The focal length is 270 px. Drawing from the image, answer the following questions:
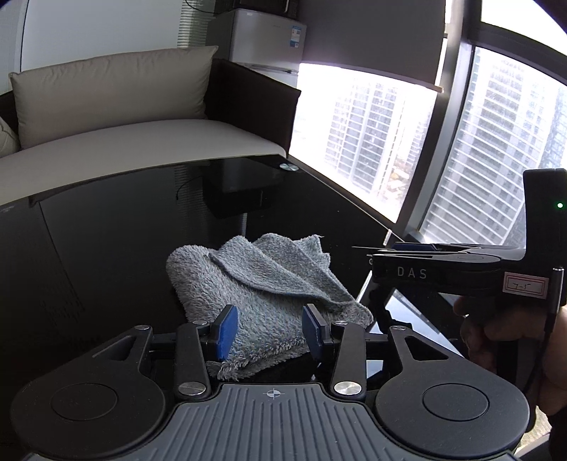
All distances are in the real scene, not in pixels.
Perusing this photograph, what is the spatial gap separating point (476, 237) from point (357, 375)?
4.125 ft

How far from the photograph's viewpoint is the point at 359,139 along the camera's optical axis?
1.255 meters

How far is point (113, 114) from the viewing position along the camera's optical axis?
2.797 ft

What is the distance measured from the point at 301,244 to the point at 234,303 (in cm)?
11.8

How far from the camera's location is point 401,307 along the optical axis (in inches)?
9.79

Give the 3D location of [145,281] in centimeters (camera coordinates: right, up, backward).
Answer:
(-12.3, -3.2, -23.4)

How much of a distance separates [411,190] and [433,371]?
118.9 centimetres

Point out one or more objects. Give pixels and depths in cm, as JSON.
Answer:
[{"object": "rumpled towel", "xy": [262, 284], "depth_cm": 22.4}]

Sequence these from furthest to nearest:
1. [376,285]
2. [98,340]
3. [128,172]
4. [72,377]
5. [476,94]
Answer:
[476,94] > [128,172] > [376,285] > [98,340] > [72,377]

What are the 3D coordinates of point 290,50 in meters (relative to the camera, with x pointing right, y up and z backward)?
(0.100, 1.153, -1.238)

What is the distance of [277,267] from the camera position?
0.240 meters

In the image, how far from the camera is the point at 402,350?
0.075 meters

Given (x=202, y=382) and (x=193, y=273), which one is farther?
(x=193, y=273)

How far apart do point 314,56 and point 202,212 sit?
1.420 m

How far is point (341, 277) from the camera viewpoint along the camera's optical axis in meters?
0.276

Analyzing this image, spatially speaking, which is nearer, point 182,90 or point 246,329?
point 246,329

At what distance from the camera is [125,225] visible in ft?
0.980

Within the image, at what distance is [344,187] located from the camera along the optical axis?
1.468 metres
